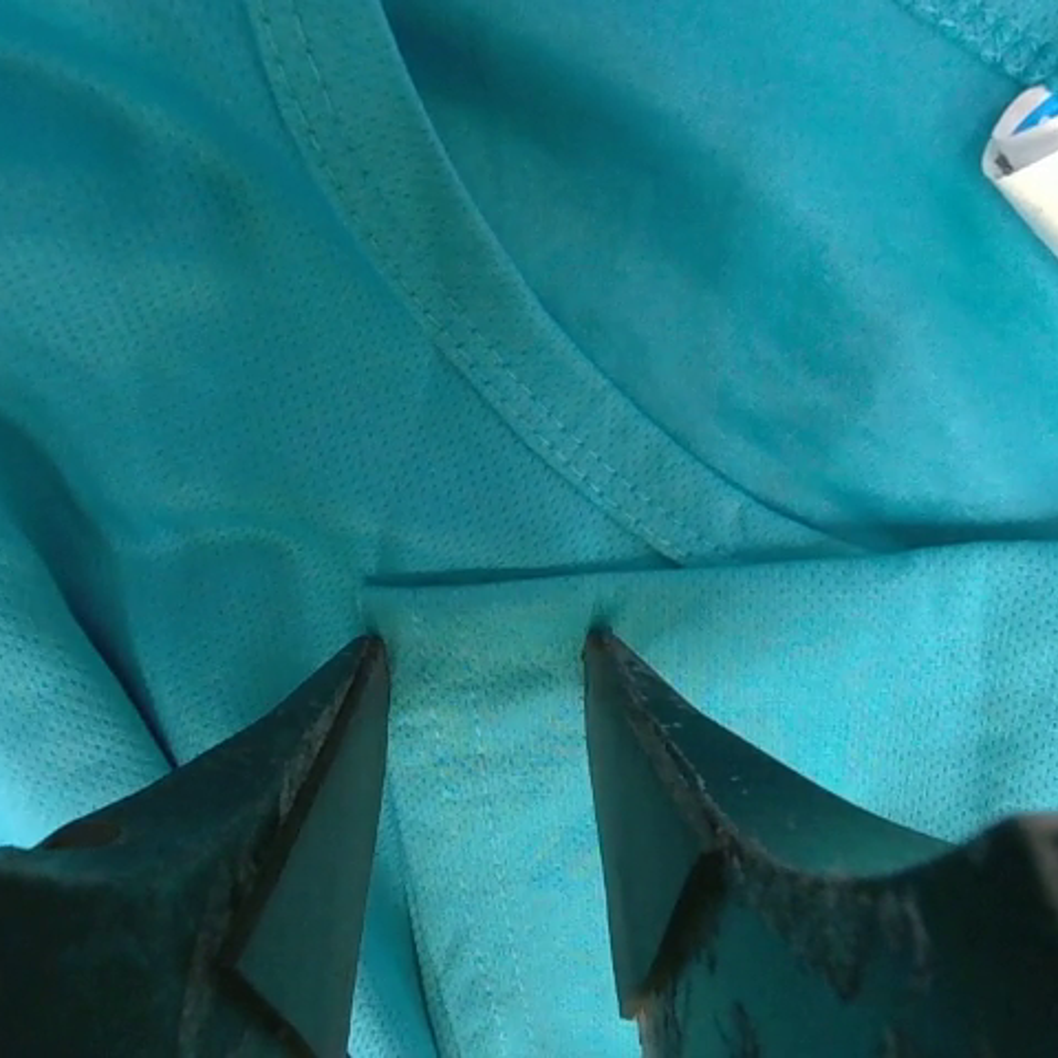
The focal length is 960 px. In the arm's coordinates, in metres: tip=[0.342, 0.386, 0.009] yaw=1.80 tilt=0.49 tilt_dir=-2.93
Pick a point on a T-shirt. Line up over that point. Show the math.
T-shirt: at (146, 342)
Spot straight below the gripper: (484, 656)
Error right in the image: about -0.043 m
Error up in the image: about 0.051 m
Image right, in the arm's axes = (cos(yaw), sin(yaw)) = (cos(1.80), sin(1.80)) = (-0.227, 0.974)
Image up, in the arm's axes = (-sin(yaw), cos(yaw)) = (-0.974, -0.227)
Move = error right * image right + error up * image up = -0.043 * (-0.227, 0.974) + 0.051 * (-0.974, -0.227) = (-0.040, -0.053) m
New position = tip + move = (0.342, 0.386) + (-0.040, -0.053) = (0.302, 0.333) m
Distance to move = sqrt((-0.040)^2 + (-0.053)^2) = 0.066 m
Lined up to begin with (within 0.02 m)? 0.066 >= 0.02, so no
